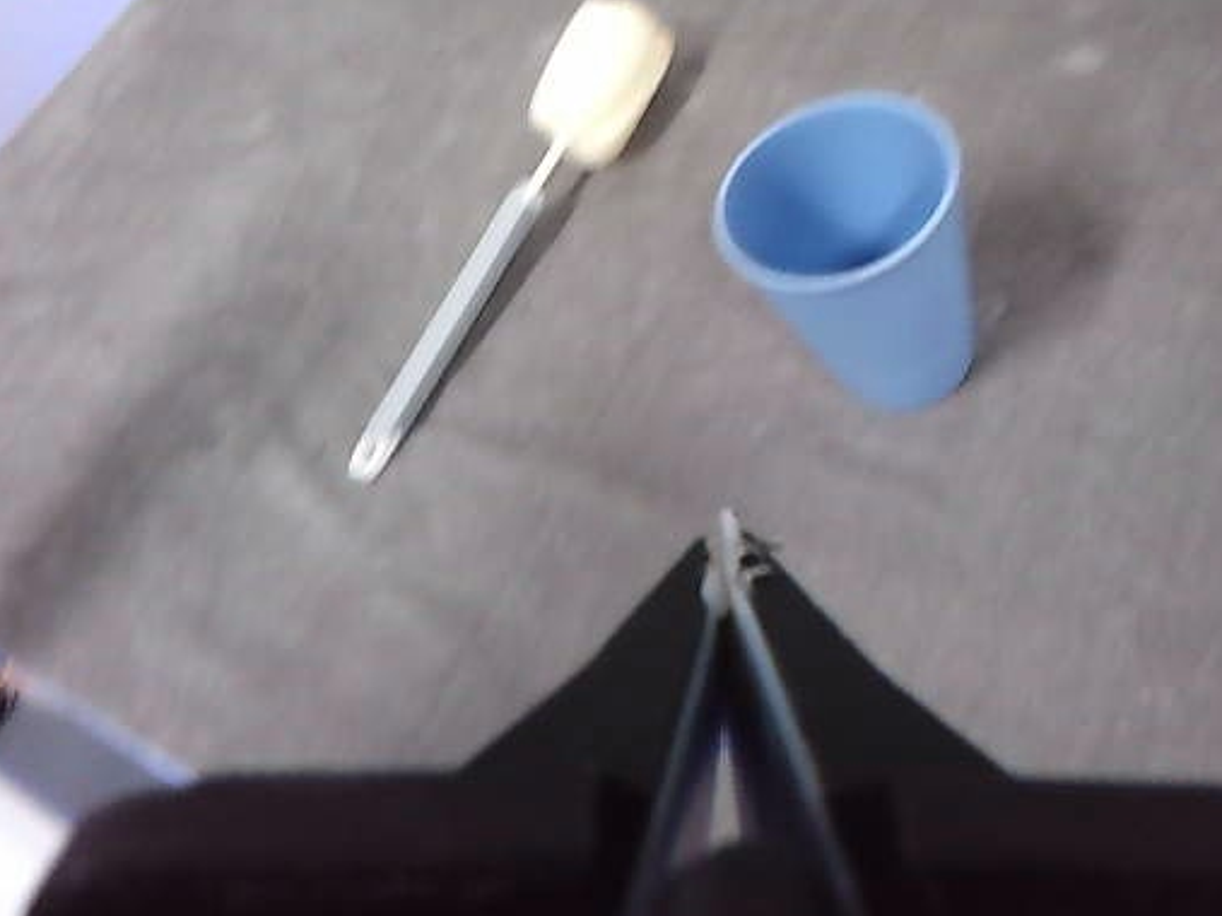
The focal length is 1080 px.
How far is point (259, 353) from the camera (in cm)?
57.9
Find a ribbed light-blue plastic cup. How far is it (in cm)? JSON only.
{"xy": [839, 213], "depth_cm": 41.0}
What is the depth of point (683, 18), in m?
0.61
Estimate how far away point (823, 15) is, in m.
0.57
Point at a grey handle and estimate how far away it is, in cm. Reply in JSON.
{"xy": [437, 345], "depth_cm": 52.3}
